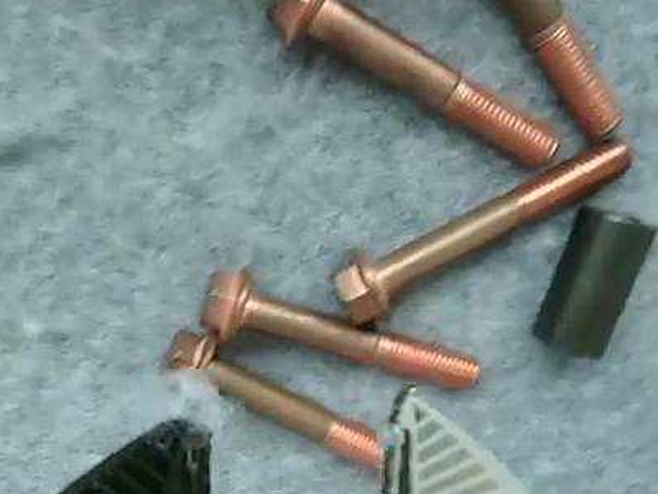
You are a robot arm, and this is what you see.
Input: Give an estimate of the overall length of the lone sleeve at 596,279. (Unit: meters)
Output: 0.035 meters.
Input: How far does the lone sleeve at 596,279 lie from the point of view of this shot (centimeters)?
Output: Somewhere near 17.5 centimeters.
